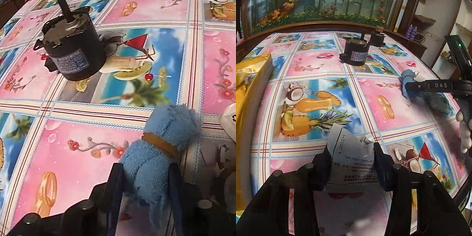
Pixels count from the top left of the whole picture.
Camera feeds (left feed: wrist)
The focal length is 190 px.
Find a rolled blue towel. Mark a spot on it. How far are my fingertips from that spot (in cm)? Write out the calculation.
Where the fingertips would meet: pixel (146, 172), depth ≈ 12.9 cm
Rolled blue towel: pixel (160, 154), depth ≈ 11.6 cm
Ahead = object depth - fingertip depth = 11.6 - 12.9 = -1.3 cm
Right of the fingertips ≈ 0.8 cm
Down from the fingertips ≈ -1.5 cm
Total distance = sqrt(ahead^2 + right^2 + down^2) = sqrt((-1.3)^2 + 0.8^2 + (-1.5)^2) = 2.1 cm
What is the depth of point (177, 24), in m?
0.23
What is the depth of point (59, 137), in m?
0.17
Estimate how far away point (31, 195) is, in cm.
14.2
